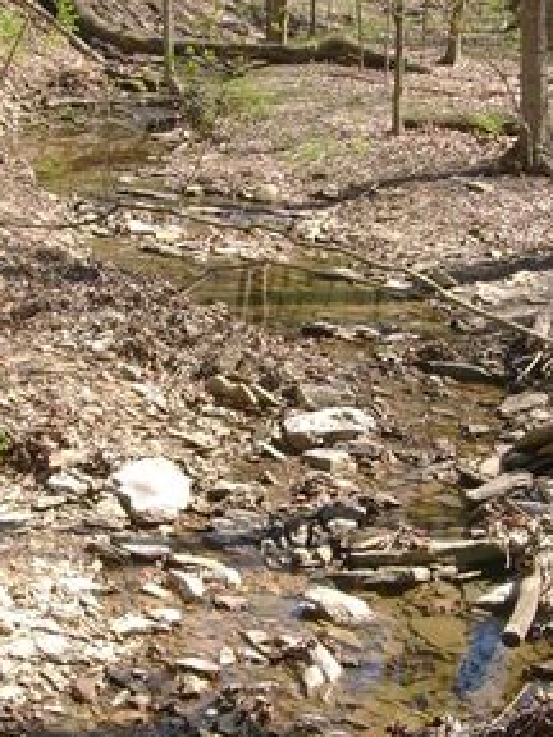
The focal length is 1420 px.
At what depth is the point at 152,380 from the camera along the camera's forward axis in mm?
9195

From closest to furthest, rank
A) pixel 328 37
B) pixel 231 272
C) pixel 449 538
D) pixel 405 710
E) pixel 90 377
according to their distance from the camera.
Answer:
pixel 405 710, pixel 449 538, pixel 90 377, pixel 231 272, pixel 328 37

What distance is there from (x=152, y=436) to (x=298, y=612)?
2.05 meters

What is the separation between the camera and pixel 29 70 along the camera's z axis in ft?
63.4

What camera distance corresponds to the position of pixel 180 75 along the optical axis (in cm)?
1994

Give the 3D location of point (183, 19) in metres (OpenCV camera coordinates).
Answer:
(-1.59, -5.95, 24.11)

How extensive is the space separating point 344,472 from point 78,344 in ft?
7.50

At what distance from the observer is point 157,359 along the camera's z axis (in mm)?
9467

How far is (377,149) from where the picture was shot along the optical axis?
1650 cm

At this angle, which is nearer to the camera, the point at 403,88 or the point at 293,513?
the point at 293,513

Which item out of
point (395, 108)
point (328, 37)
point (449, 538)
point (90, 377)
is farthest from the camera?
point (328, 37)

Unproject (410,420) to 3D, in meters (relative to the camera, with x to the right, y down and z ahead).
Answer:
(0.88, 0.34, 9.24)

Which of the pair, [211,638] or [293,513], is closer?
[211,638]

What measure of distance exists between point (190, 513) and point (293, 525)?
0.55m

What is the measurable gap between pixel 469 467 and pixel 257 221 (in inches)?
234

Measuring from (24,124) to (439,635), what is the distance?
39.9 feet

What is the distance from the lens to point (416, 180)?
49.8ft

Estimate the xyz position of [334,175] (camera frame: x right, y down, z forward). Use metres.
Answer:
(0.64, -2.15, 15.77)

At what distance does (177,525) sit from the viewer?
7.43 m

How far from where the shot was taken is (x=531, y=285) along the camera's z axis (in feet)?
38.2

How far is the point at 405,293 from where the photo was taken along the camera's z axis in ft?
40.0

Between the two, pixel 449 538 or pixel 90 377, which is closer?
pixel 449 538

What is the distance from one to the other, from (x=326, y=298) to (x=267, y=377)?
2.58 metres
